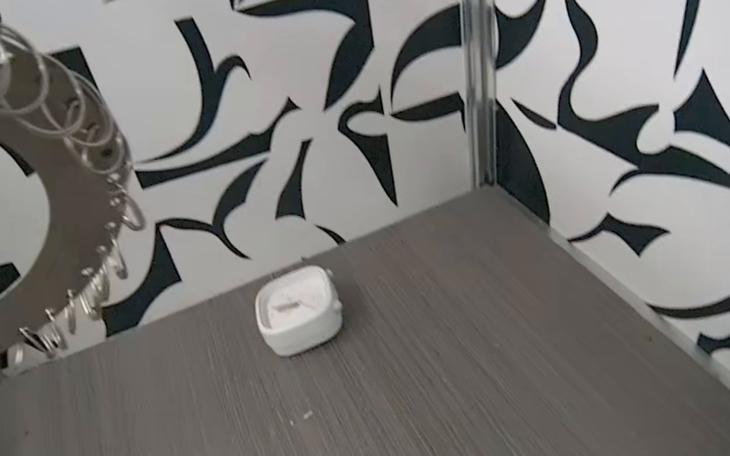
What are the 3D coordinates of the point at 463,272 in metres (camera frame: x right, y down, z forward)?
(0.126, 0.057, 0.732)

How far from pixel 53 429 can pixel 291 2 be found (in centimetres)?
52.4

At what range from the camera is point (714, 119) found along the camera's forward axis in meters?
0.52

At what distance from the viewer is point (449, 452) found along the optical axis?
20.70 inches

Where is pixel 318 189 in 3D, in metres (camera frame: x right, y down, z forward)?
(-0.063, -0.046, 0.860)

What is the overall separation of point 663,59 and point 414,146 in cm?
39.2

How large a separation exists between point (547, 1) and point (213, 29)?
1.266 ft

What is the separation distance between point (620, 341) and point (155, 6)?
0.61 meters

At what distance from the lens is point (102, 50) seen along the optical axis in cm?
69.3

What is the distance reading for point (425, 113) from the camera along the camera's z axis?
0.87m

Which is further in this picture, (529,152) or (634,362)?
(529,152)

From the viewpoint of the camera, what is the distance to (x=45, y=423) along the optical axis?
654 millimetres

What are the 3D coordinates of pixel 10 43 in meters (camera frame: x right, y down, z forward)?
(-0.086, -0.041, 0.160)

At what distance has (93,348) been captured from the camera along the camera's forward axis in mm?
741

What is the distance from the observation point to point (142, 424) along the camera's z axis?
62.4cm

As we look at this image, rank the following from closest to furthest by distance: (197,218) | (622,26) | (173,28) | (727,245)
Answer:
(727,245), (622,26), (173,28), (197,218)

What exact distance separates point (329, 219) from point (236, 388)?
1.024ft

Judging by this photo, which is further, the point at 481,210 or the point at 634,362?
the point at 481,210

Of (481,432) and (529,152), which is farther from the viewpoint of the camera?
(529,152)

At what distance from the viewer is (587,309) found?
64.2cm

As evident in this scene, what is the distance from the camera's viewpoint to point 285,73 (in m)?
0.78

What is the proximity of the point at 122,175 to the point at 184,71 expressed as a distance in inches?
23.16

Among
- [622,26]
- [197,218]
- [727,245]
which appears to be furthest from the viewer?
[197,218]
